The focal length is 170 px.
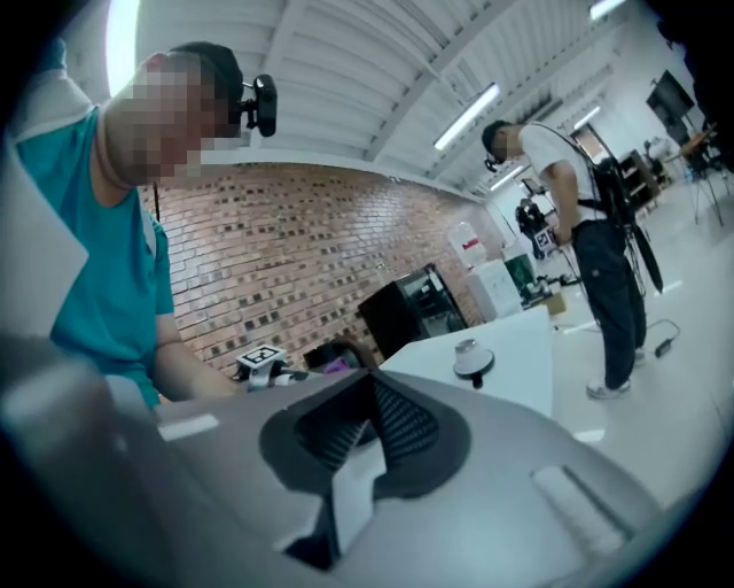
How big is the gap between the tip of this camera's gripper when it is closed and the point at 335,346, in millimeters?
196

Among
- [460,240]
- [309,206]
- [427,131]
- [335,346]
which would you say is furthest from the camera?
[427,131]

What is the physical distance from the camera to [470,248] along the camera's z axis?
1.387 m

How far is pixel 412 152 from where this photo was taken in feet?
7.634

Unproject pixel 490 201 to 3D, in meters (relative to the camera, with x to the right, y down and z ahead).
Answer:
(3.577, -2.481, 4.163)

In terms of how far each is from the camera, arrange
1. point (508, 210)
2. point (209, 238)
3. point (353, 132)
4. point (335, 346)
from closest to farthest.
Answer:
point (335, 346) < point (209, 238) < point (353, 132) < point (508, 210)

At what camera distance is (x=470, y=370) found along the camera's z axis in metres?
0.286

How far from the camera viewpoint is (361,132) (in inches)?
67.46

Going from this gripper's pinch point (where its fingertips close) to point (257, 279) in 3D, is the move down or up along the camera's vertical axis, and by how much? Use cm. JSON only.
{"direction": "up", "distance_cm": 9.0}

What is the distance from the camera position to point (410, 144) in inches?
84.24

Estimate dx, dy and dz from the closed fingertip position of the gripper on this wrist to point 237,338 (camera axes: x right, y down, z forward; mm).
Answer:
(-615, 195, 594)

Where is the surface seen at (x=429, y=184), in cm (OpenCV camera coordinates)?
(107.0, -177.4, 267.5)

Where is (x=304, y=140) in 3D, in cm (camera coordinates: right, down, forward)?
(-69.1, -158.9, 150.2)

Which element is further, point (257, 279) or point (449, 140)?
point (449, 140)

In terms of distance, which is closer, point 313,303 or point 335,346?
point 335,346

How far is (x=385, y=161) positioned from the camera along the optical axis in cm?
231.9

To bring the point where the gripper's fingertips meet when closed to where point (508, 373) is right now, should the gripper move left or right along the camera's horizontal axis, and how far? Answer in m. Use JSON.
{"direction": "right", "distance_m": 0.252}

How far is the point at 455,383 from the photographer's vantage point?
30.9 centimetres

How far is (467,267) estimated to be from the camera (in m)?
1.470

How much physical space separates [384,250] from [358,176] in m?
0.960

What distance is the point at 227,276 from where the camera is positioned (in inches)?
30.25

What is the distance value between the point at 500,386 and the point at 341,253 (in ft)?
3.698

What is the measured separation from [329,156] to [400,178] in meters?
1.065

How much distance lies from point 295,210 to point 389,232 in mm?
836

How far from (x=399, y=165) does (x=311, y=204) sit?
214.1 cm

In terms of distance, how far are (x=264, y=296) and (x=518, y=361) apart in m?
1.017

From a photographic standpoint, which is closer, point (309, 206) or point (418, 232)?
point (309, 206)
